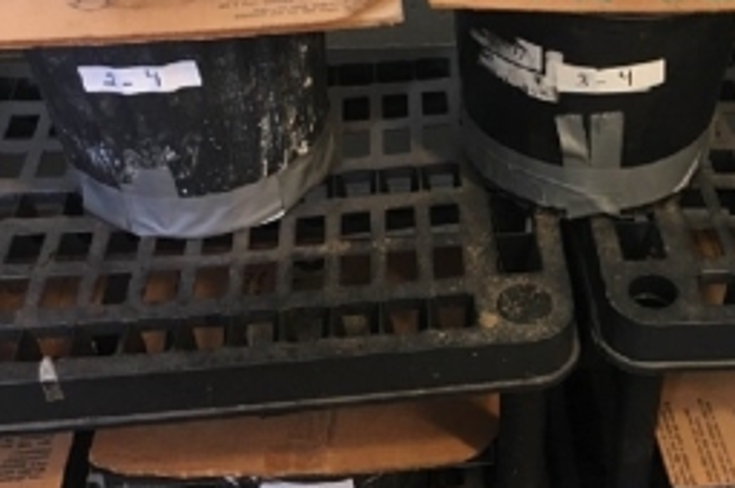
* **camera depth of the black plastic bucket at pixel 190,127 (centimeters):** 151
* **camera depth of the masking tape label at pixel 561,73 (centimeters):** 154
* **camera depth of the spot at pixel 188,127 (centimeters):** 151
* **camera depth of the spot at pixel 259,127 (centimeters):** 154
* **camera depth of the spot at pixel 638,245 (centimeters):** 166
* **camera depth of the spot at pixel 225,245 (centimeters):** 160
